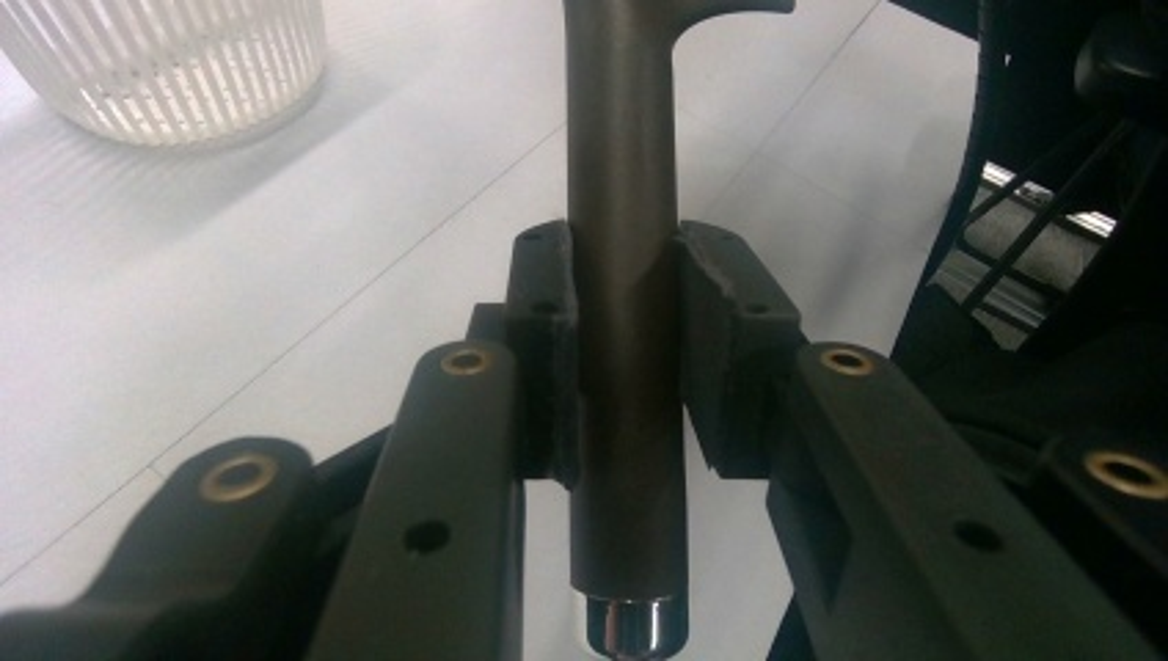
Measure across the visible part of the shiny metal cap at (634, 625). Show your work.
Physical size ≈ 1.8 cm
Edge pixels: (585, 625), (687, 625)
Apparent size = 687 − 585 = 102 px
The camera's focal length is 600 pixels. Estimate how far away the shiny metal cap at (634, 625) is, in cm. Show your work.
Distance = focal length × physical size / apparent size = 600 × 1.8 / 102 = 10.6 cm
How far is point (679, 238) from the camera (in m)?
0.102
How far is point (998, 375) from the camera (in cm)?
29.3
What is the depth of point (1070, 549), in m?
0.062
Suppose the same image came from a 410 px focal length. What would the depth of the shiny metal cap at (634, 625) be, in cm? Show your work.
Distance = focal length × physical size / apparent size = 410 × 1.8 / 102 = 7.2 cm
